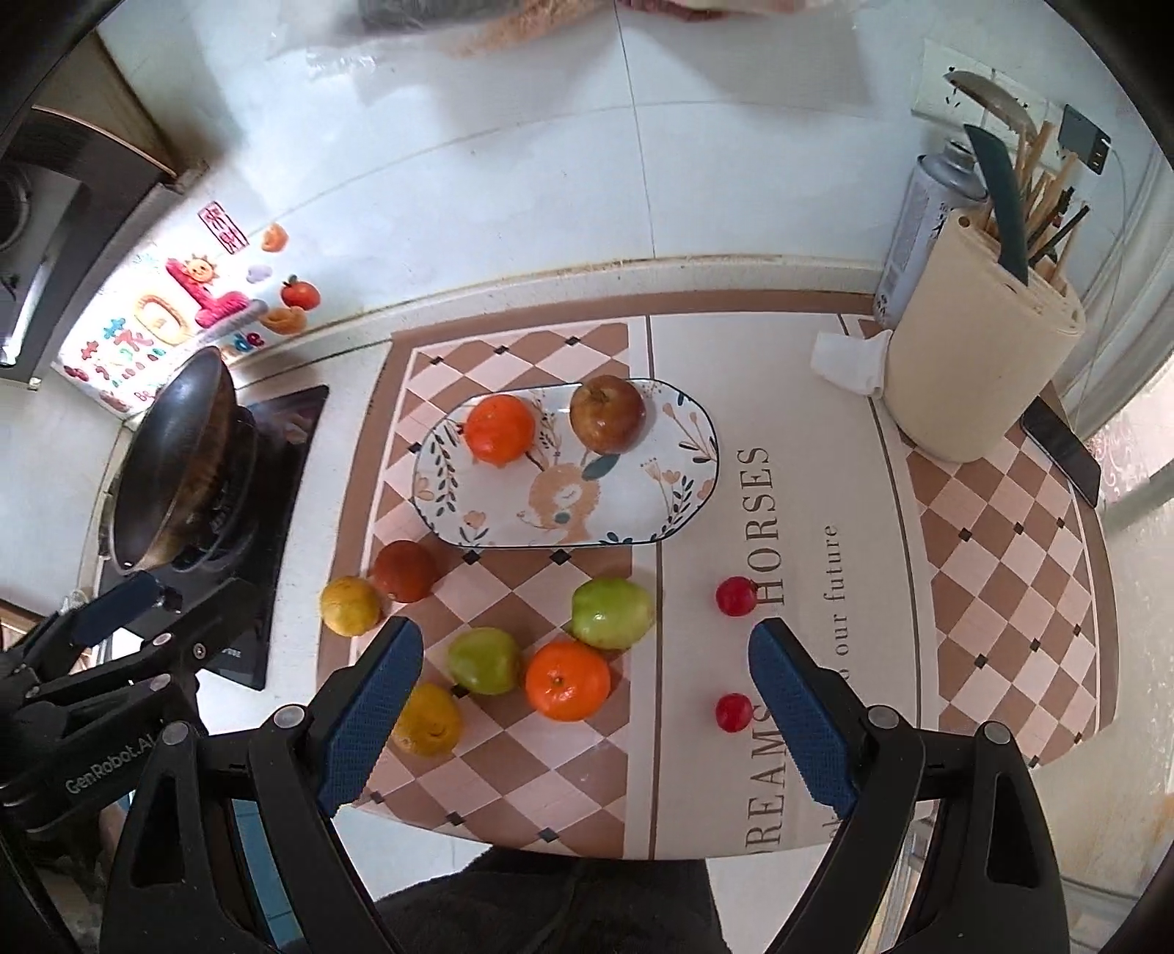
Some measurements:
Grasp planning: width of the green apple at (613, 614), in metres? 0.060 metres
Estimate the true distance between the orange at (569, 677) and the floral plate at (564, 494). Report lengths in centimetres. 16.2 centimetres
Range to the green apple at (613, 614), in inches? 12.4 inches
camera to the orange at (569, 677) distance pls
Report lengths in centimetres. 30.6 centimetres
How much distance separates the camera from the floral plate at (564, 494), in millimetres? 401 millimetres
